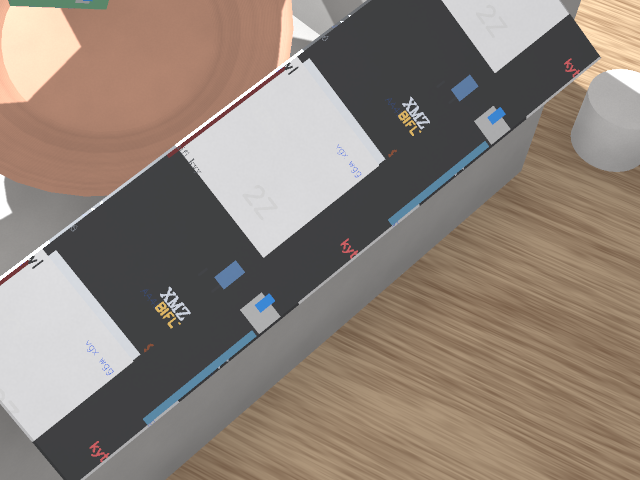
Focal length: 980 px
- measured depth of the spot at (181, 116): 48.4 centimetres
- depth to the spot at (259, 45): 49.1 centimetres
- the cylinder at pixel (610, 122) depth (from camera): 49.5 centimetres
